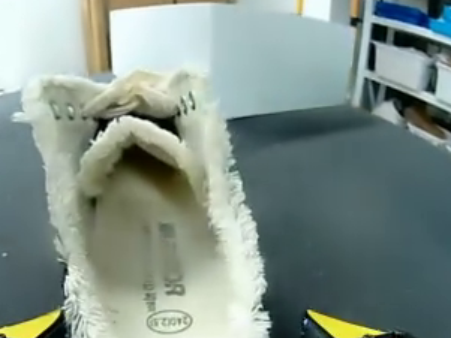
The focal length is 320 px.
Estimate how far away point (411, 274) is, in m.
0.163
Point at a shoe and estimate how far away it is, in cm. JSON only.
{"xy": [156, 256], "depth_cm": 12.9}
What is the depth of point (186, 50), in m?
0.361
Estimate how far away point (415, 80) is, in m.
1.531
